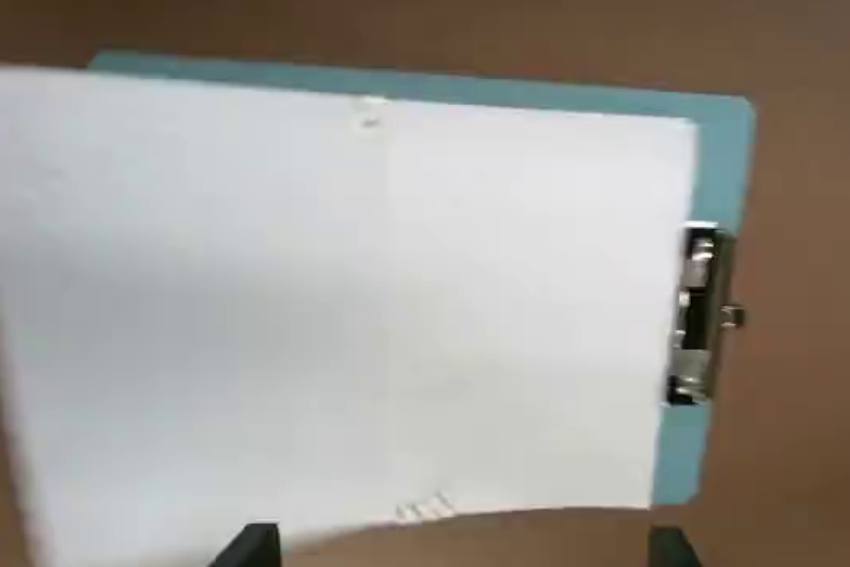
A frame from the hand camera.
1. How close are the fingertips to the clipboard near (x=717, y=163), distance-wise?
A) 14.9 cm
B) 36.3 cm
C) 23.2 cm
C
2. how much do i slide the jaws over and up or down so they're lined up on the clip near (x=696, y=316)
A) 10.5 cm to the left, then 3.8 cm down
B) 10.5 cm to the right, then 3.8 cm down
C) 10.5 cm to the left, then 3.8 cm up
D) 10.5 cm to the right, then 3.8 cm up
D
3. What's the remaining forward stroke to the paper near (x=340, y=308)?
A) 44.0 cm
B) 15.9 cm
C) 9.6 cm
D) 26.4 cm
B
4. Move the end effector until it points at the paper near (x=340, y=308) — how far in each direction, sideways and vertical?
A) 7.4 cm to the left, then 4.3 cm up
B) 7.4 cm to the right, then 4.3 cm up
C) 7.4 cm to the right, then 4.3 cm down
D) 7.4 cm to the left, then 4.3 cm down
A
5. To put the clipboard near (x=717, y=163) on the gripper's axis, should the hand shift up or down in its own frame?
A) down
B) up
B
